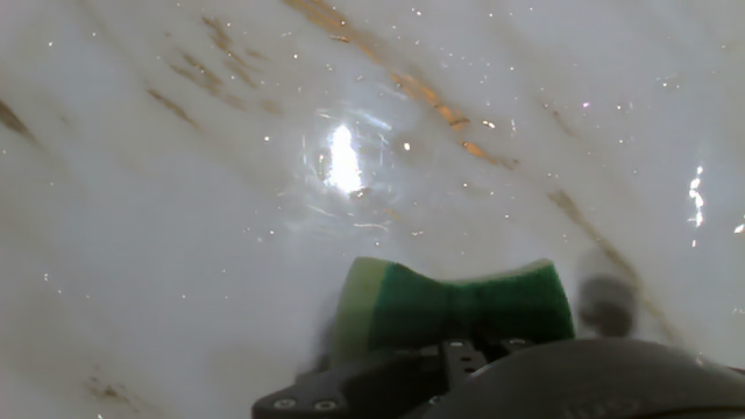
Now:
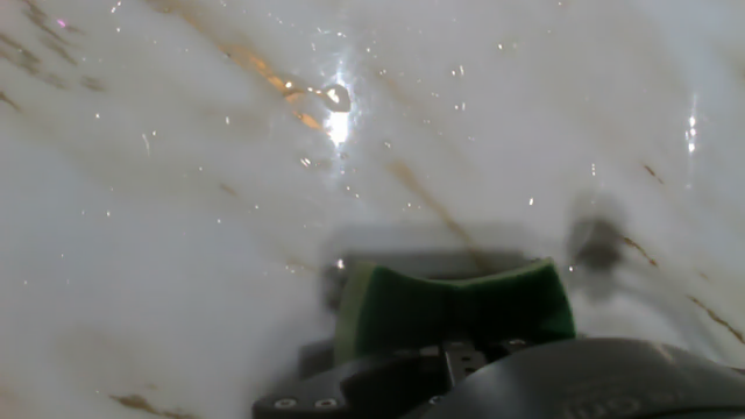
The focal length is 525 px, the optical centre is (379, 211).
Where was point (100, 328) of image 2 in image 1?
[256, 348]
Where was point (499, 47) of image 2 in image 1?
[664, 85]
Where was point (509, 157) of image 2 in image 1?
[676, 194]
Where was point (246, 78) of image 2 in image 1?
[414, 106]
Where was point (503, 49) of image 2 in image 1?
[667, 87]
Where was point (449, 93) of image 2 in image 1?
[615, 127]
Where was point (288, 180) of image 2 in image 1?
[450, 207]
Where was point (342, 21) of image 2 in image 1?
[510, 54]
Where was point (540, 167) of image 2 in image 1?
[708, 205]
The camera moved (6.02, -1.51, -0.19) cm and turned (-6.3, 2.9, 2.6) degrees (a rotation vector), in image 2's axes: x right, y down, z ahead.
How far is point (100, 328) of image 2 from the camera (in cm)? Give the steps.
Same point in image 1: (256, 348)
Lens distortion: small
Without the rotation = (256, 348) rotated by (6.3, -2.9, -2.6) degrees = (236, 295)
Parallax in x = 236 - 100 = 136 px
Pixels from centre = 236 - 379 = -143 px
Depth = (focal length * move right - pixels from centre * move ahead) / parallax = (525 * 6.02 - (-143) * (-0.19)) / 136 = (3160.5 - 27.17) / 136 = 3133.33 / 136 = 23.0 cm
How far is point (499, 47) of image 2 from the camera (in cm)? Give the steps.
Same point in image 1: (664, 85)
Lens distortion: small
Without the rotation = (664, 85) rotated by (6.3, -2.9, -2.6) degrees = (632, 14)
Parallax in x = 632 - 499 = 133 px
Pixels from centre = 632 - 379 = 253 px
Depth = (focal length * move right - pixels from centre * move ahead) / parallax = (525 * 6.02 - 253 * (-0.19)) / 133 = (3160.5 - (-48.07)) / 133 = 3208.57 / 133 = 24.1 cm
